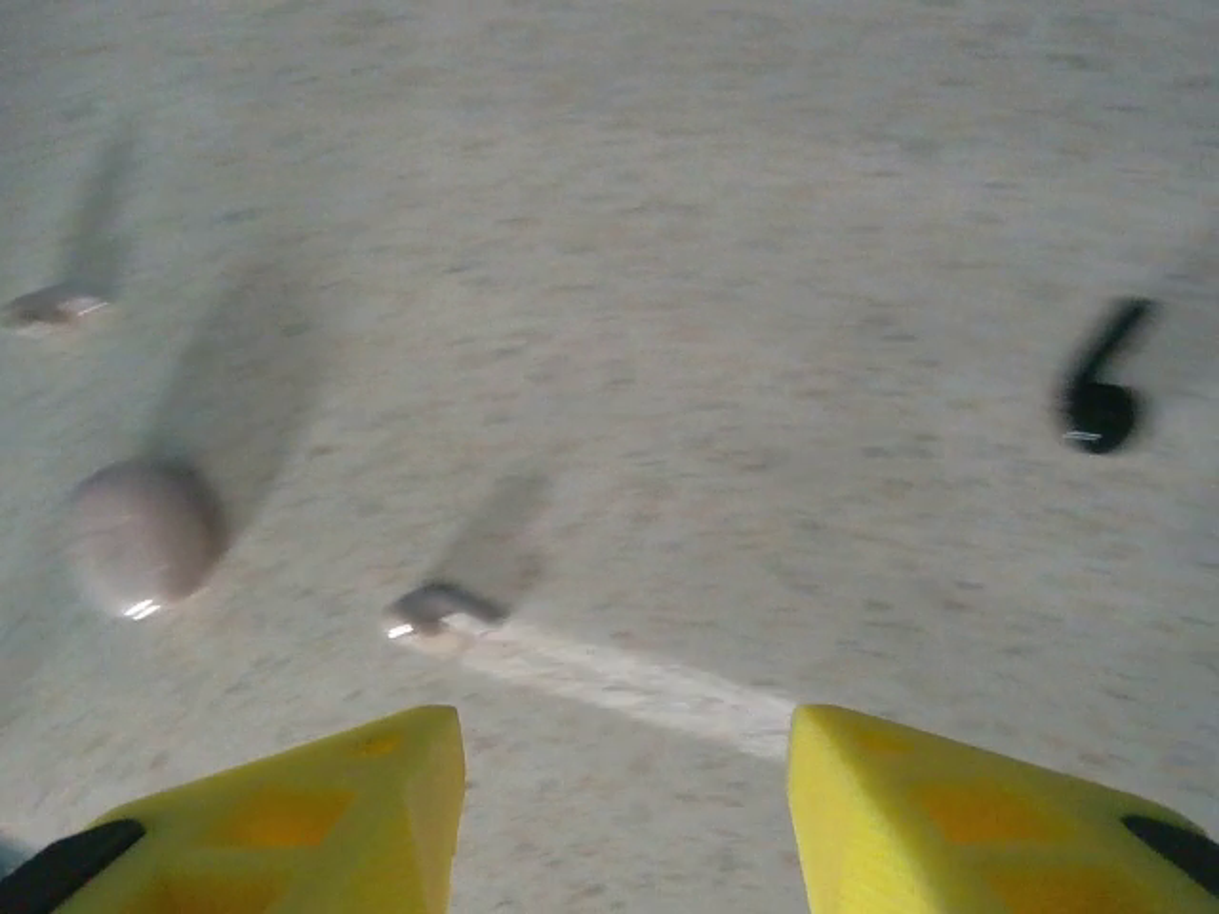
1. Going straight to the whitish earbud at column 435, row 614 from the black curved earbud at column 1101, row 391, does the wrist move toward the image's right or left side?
left
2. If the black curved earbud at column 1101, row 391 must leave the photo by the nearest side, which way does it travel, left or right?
right
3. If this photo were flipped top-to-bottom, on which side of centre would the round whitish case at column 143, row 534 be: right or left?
left
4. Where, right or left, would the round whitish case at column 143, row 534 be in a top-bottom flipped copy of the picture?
left
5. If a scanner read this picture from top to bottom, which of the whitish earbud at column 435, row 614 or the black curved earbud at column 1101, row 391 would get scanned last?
the whitish earbud
